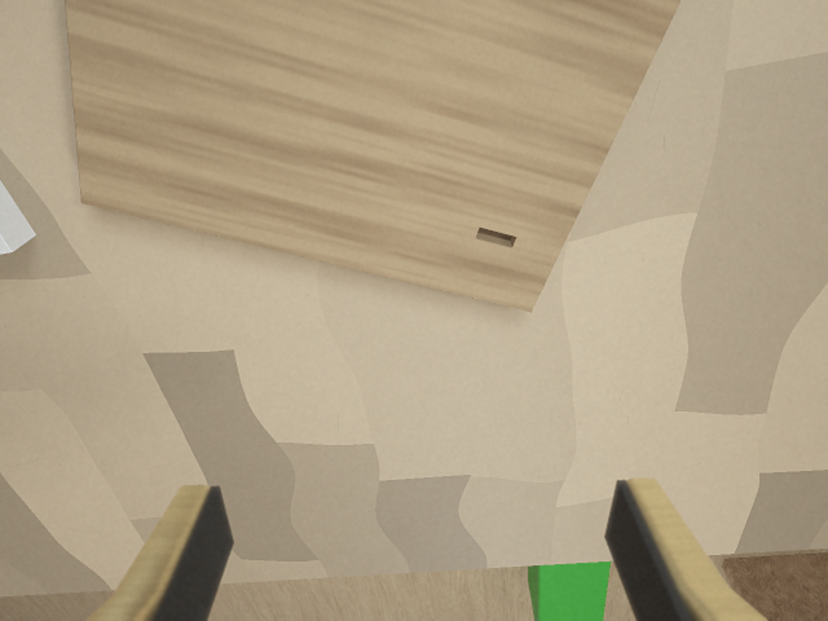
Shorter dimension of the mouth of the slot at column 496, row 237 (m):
0.006 meters
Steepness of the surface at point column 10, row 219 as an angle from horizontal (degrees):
90°
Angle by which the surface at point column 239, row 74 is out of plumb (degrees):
90°
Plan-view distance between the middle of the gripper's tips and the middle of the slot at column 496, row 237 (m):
0.041 meters
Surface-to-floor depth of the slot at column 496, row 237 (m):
0.007 meters
